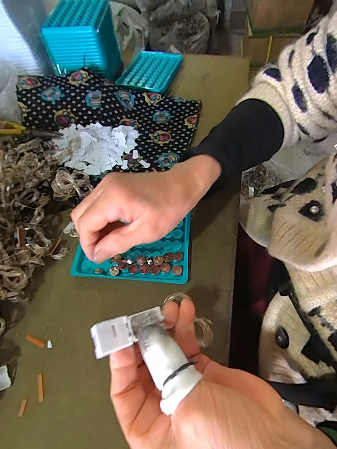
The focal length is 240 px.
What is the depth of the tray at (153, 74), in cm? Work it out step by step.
Edge pixels: (115, 83), (183, 56)
Real size ~ 14.2 cm
Size in pixels = sqrt((183 - 115)**2 + (83 - 56)**2) = 73 px
Distance from the camera = focal length * real size / size in pixels = 240 * 14.2 / 73 = 46.7 cm
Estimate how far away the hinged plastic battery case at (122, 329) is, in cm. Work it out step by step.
Edge pixels: (93, 342), (163, 319)
Real size ~ 5.3 cm
Size in pixels = sqrt((163 - 93)**2 + (342 - 319)**2) = 74 px
Distance from the camera = focal length * real size / size in pixels = 240 * 5.3 / 74 = 17.2 cm
